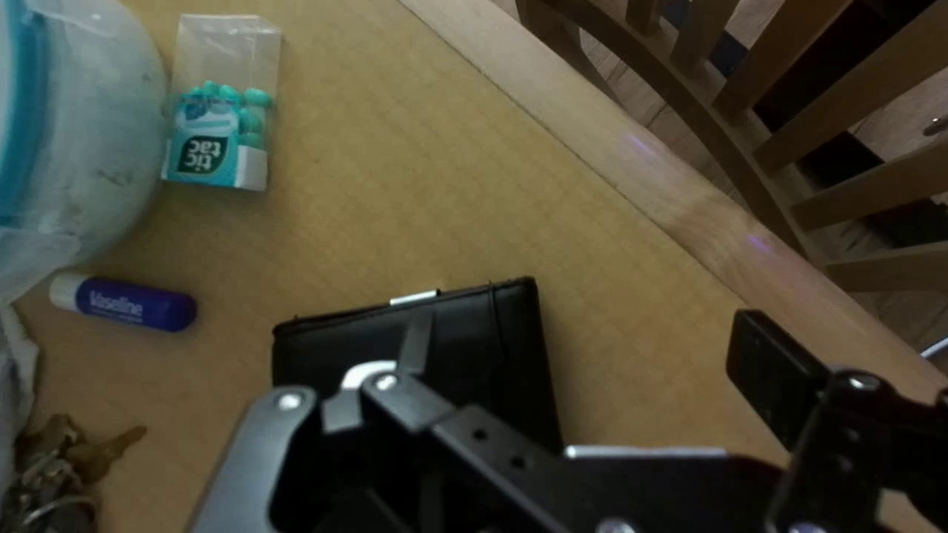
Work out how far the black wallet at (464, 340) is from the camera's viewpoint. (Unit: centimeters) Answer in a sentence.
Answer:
The range from the camera to the black wallet at (464, 340) is 19.6 centimeters.
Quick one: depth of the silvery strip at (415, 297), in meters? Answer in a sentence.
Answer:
The silvery strip at (415, 297) has a depth from the camera of 0.216 meters.
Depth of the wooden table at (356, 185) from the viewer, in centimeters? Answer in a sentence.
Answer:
The range from the camera to the wooden table at (356, 185) is 23.0 centimeters.
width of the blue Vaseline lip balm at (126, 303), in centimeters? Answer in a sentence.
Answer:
Side to side, the width of the blue Vaseline lip balm at (126, 303) is about 1.8 centimeters.
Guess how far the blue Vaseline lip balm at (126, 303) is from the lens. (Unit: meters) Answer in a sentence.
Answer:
The blue Vaseline lip balm at (126, 303) is at a depth of 0.241 meters.
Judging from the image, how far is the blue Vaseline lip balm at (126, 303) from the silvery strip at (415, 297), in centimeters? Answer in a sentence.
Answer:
A straight line from the blue Vaseline lip balm at (126, 303) to the silvery strip at (415, 297) would be 13.4 centimeters long.
